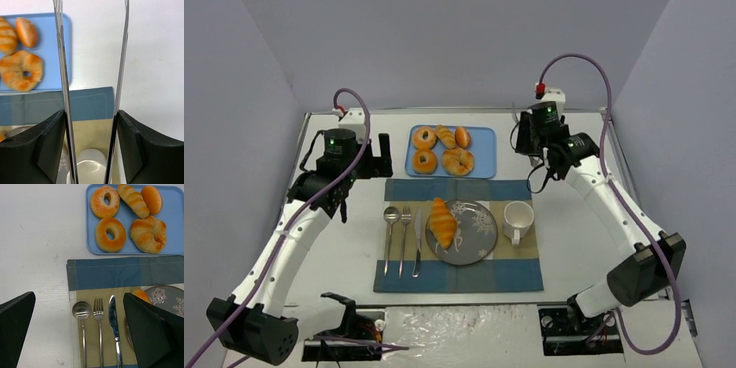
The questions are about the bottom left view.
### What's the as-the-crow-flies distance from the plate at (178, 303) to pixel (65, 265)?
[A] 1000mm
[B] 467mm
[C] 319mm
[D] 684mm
C

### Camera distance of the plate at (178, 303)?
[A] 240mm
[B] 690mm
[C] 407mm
C

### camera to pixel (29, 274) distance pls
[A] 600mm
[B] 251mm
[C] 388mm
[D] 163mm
C

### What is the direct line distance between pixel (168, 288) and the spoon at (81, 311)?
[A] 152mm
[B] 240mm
B

